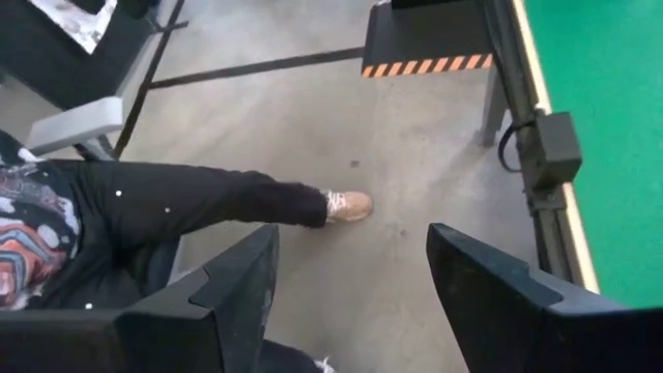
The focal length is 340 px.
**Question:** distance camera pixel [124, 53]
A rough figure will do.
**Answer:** ~1.97 meters

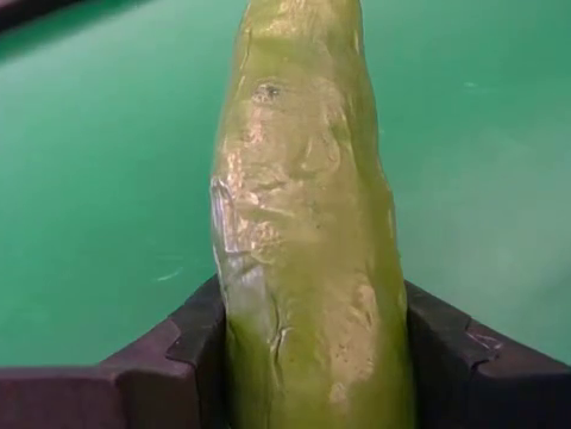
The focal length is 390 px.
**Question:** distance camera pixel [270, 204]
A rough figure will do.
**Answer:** ~0.08 meters

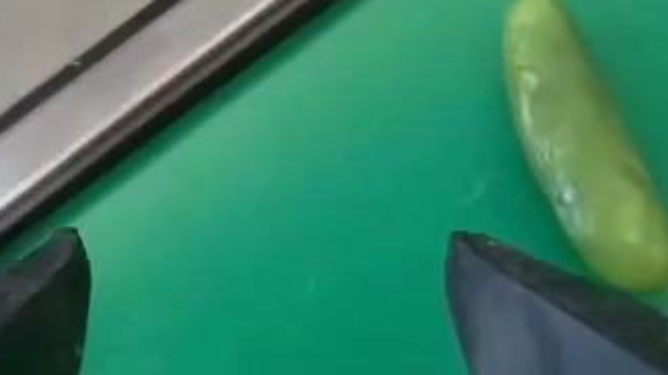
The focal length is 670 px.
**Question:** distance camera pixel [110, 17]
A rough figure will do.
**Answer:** ~1.87 meters

